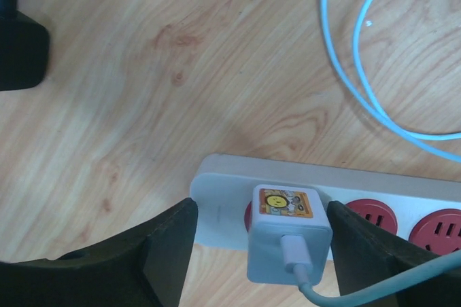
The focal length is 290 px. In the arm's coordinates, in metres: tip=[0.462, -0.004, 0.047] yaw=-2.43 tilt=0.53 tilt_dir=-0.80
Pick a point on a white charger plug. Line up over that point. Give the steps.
White charger plug: at (289, 229)
Where the gripper would land: (262, 202)
Gap right in the picture: about 0.012 m
Gap up in the picture: about 0.007 m, ignoring height (the point only appears below the landing spot because of the viewpoint)
Picture right, in the arm's axes = (cos(yaw), sin(yaw)) = (cos(-2.43), sin(-2.43)) = (-0.757, -0.653)
Picture up, in the arm's axes = (-sin(yaw), cos(yaw)) = (0.653, -0.757)
Move = gap right * picture right + gap up * picture up = 0.012 * (-0.757, -0.653) + 0.007 * (0.653, -0.757) = (-0.005, -0.013) m
Target = tip + move = (0.462, -0.004) + (-0.005, -0.013) = (0.457, -0.017) m
Distance to move = sqrt((-0.005)^2 + (-0.013)^2) = 0.014 m
Lined up to begin with (within 0.02 m)? 0.014 < 0.02, so yes
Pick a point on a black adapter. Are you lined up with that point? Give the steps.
Black adapter: at (9, 37)
Where the gripper would land: (262, 202)
Gap right in the picture: about -0.116 m
Gap up in the picture: about 0.076 m
Picture right, in the arm's axes = (cos(yaw), sin(yaw)) = (cos(-2.43), sin(-2.43)) = (-0.757, -0.653)
Picture up, in the arm's axes = (-sin(yaw), cos(yaw)) = (0.653, -0.757)
Move = gap right * picture right + gap up * picture up = -0.116 * (-0.757, -0.653) + 0.076 * (0.653, -0.757) = (0.137, 0.018) m
Target = tip + move = (0.462, -0.004) + (0.137, 0.018) = (0.599, 0.014) m
Distance to move = sqrt(0.137^2 + 0.018^2) = 0.138 m
Lined up (within 0.02 m)? 0.138 >= 0.02, so no
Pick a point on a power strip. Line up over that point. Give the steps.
Power strip: at (418, 197)
Where the gripper would land: (262, 202)
Gap right in the picture: about 0.081 m
Gap up in the picture: about 0.002 m
Picture right, in the arm's axes = (cos(yaw), sin(yaw)) = (cos(-2.43), sin(-2.43)) = (-0.757, -0.653)
Picture up, in the arm's axes = (-sin(yaw), cos(yaw)) = (0.653, -0.757)
Move = gap right * picture right + gap up * picture up = 0.081 * (-0.757, -0.653) + 0.002 * (0.653, -0.757) = (-0.060, -0.054) m
Target = tip + move = (0.462, -0.004) + (-0.060, -0.054) = (0.402, -0.058) m
Distance to move = sqrt((-0.060)^2 + (-0.054)^2) = 0.081 m
Lined up to begin with (within 0.02 m)? 0.081 >= 0.02, so no
